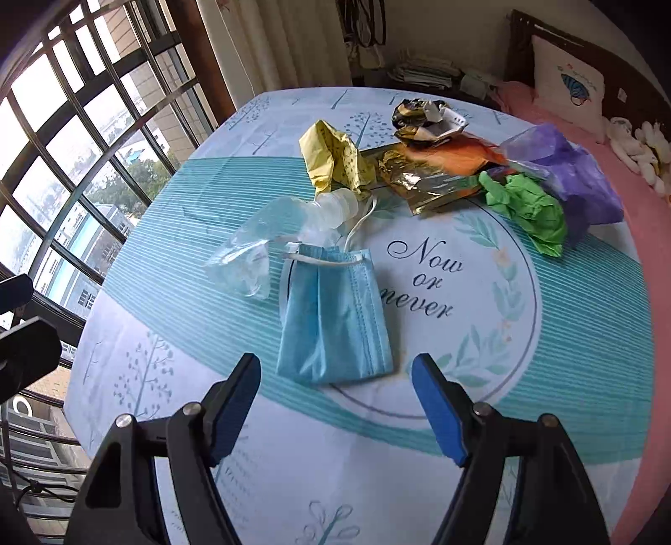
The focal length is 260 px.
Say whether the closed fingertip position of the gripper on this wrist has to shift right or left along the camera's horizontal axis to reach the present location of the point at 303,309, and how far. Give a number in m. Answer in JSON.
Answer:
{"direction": "left", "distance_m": 0.020}

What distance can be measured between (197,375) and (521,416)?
0.234m

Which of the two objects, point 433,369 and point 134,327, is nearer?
point 433,369

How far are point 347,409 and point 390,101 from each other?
0.403 meters

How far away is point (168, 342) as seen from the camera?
0.596ft

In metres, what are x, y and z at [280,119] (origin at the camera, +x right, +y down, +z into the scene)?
(-0.084, -0.254, 0.318)

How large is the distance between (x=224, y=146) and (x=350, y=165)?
0.232 meters

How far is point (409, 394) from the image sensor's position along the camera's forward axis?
14.4cm

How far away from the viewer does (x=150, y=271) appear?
0.725 feet

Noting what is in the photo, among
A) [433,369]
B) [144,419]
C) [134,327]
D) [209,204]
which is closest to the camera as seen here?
[433,369]

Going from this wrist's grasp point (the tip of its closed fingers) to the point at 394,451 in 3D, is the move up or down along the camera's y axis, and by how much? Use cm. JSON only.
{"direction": "down", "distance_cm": 6.1}

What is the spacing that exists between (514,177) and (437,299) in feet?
0.408

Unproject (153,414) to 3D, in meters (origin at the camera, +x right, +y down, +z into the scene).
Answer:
(-0.153, 0.105, 0.154)

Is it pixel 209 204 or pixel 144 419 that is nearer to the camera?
pixel 144 419

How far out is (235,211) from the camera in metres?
0.235

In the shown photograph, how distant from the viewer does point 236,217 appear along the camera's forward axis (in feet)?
0.757

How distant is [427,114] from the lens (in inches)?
7.31

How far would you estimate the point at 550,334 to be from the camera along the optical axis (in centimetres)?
14.1

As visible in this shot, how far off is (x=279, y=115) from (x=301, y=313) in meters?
0.339

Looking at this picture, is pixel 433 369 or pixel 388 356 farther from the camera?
pixel 388 356

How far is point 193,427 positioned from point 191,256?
198 millimetres

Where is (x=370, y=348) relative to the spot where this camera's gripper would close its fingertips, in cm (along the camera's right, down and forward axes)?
(1.9, -0.1, 2.0)

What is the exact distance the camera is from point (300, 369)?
0.145 metres

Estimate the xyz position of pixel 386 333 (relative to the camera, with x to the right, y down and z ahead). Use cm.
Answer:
(3.0, 2.7, 15.2)

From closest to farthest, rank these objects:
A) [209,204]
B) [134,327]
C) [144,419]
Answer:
[144,419] < [134,327] < [209,204]

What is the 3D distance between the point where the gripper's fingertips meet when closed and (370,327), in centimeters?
3.3

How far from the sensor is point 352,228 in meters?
0.204
